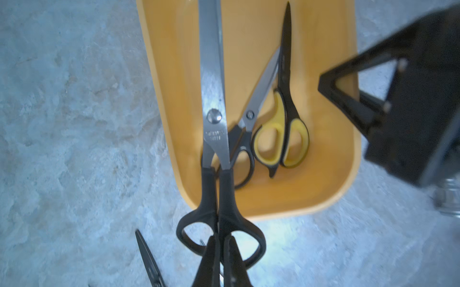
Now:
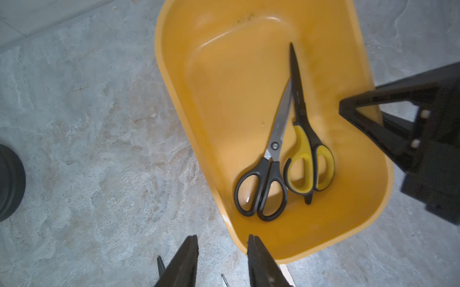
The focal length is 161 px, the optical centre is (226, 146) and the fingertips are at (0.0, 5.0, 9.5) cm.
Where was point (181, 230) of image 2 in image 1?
[157, 202]
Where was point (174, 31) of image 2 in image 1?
out of view
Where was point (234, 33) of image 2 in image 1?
out of view
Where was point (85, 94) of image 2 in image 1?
[35, 65]
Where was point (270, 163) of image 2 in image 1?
[243, 132]
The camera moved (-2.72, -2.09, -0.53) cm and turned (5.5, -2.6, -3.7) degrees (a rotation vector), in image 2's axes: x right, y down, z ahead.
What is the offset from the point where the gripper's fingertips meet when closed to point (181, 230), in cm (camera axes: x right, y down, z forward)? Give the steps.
Match in image 1: (157, 202)
Lens distortion: small
Without the rotation = (157, 202) rotated by (-5.5, 2.6, 3.7) degrees = (159, 214)
Disparity in x = 159 − 181 = -22 px
Pixels from centre = 159 − 226 = -67 px
Depth = (focal length × move right − pixels from centre × move ahead) / disparity = (161 × (-2.72) − (-67) × (-0.53)) / (-22) = (-437.92 − 35.51) / (-22) = -473.43 / (-22) = 21.5 cm
Right of the camera ≈ -6.0 cm
Down from the camera ≈ 10.4 cm
From the fingertips = (right, down, depth) − fingertips = (-6.0, 10.4, 21.5) − (0.0, 5.0, 9.5) = (-6.0, 5.4, 12.0) cm
Would the fingertips close on that exact spot? no
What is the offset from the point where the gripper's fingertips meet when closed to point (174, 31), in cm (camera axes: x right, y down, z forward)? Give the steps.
Match in image 1: out of view, so can't triangulate
Depth by eye ≈ 15.3 cm
Right of the camera ≈ -4.9 cm
Down from the camera ≈ -10.3 cm
From the fingertips = (right, down, depth) − fingertips = (-4.9, -10.3, 15.3) − (0.0, 5.0, 9.5) = (-4.9, -15.3, 5.8) cm
Would the fingertips close on that exact spot? no
